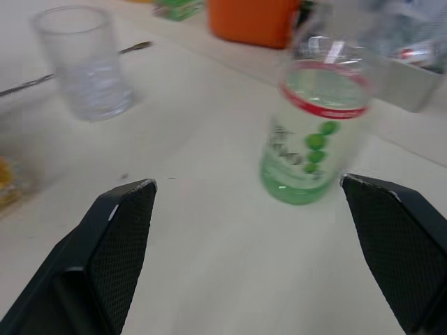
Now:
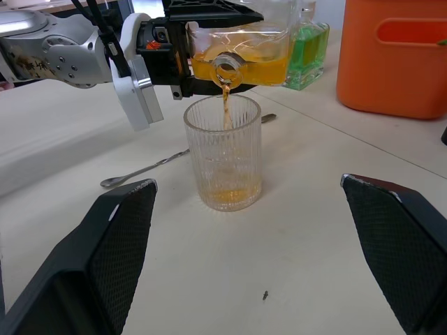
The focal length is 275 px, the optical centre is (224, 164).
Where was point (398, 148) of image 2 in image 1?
[253, 69]
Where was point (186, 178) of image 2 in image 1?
[57, 97]
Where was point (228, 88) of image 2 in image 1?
moved
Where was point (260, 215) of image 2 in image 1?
[128, 122]
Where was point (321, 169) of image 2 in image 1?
[187, 85]
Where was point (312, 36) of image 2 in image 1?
out of view
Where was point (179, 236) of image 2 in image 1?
[49, 143]
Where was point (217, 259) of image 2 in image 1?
[85, 157]
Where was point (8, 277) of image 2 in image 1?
out of view
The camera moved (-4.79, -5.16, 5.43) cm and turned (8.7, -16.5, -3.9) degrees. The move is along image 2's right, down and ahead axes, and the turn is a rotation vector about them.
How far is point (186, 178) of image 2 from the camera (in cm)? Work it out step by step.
Match in image 1: (57, 97)
Lens distortion: small
Corrected for the turn = (57, 97) rotated by (-8.7, 16.5, 3.9) degrees = (157, 138)
Parallax in y = 138 - 178 = -40 px
Pixels from centre = 138 - 164 = -26 px
Depth = (focal length * move down - pixels from centre * move ahead) / parallax = (275 * (-5.16) - (-26) * 5.43) / (-40) = (-1419 - (-141.18)) / (-40) = -1277.82 / (-40) = 31.9 cm
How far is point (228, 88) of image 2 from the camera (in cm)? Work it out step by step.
Match in image 1: it moved, so can't triangulate
Depth by eye ≈ 24.5 cm
